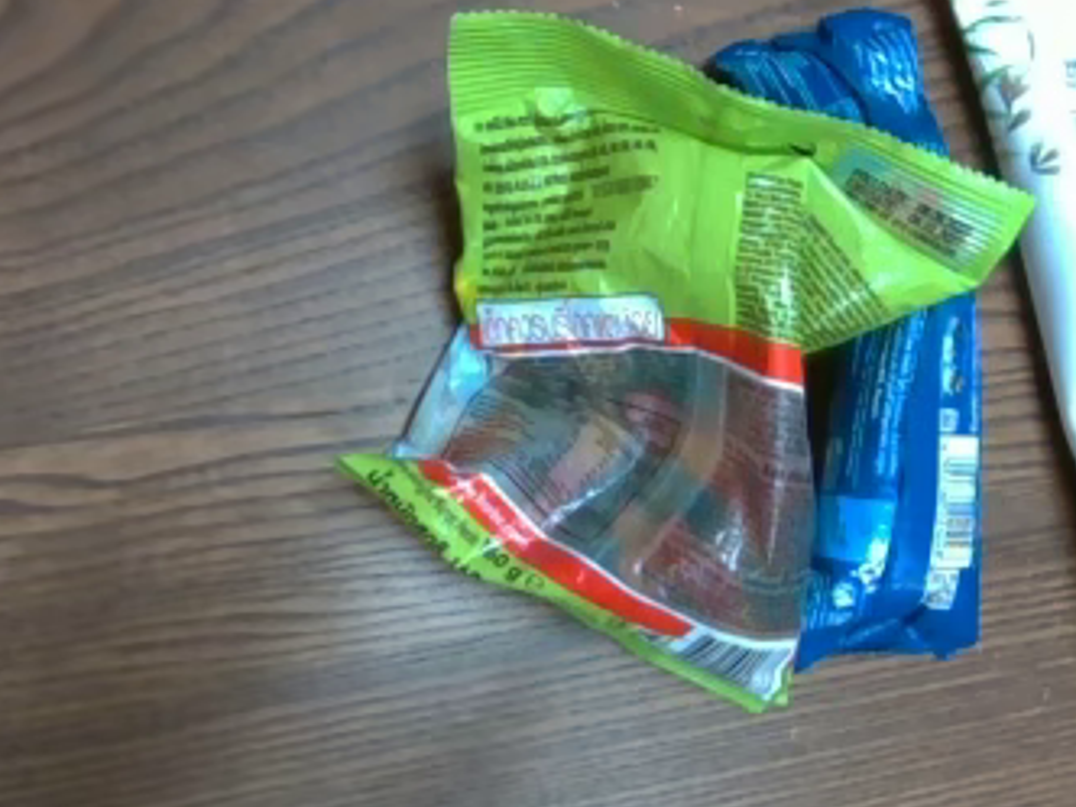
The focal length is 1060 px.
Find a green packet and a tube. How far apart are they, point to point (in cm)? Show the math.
Green packet: pixel (711, 228), depth ≈ 24.6 cm
Tube: pixel (1058, 4), depth ≈ 31.6 cm
Gap in the image plane ≈ 14.7 cm
Depth gap = 31.6 - 24.6 = 7.0 cm
Straight-line distance = √(gap in the image plane² + depth gap²) = √(14.7² + 7.0²) = 16.3 cm
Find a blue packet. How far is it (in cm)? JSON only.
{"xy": [899, 484], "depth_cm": 28.0}
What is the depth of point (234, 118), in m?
0.287
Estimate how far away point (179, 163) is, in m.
0.285
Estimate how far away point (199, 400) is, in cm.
28.3
